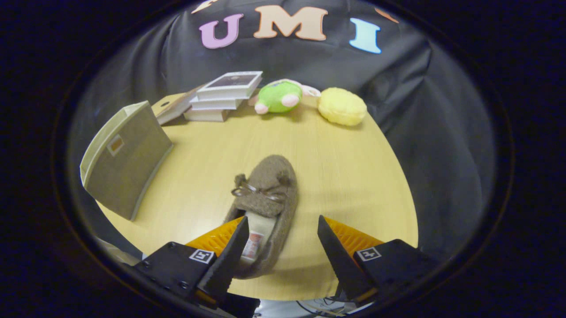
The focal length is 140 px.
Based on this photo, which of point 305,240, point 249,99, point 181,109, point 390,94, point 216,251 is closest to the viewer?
point 216,251

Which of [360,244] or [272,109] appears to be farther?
[272,109]

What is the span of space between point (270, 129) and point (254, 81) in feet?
0.73

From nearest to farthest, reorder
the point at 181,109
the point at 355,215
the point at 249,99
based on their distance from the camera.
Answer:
the point at 355,215
the point at 181,109
the point at 249,99

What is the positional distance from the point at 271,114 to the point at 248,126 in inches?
3.71

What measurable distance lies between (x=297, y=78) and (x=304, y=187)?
71.9 centimetres

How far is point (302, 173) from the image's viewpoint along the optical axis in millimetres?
309

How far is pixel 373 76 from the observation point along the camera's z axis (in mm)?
538

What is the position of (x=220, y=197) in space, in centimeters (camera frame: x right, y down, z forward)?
(-13.2, 7.6, 26.5)

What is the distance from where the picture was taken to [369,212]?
0.843ft

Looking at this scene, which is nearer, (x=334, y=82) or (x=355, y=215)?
(x=355, y=215)

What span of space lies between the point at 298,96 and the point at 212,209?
1.300 ft

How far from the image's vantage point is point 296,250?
0.677 ft

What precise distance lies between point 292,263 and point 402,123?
967 mm

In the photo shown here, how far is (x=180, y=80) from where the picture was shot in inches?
25.48

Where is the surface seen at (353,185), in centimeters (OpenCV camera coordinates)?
(15.0, 5.4, 29.5)

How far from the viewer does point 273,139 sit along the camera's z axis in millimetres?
372

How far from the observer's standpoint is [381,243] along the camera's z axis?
0.08 m

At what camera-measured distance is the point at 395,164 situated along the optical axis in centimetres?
33.5

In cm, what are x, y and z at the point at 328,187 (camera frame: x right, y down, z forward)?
(8.7, 5.4, 29.1)

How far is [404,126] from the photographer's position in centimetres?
63.2

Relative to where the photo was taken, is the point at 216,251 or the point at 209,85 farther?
the point at 209,85

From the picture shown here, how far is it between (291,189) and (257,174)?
0.206 ft
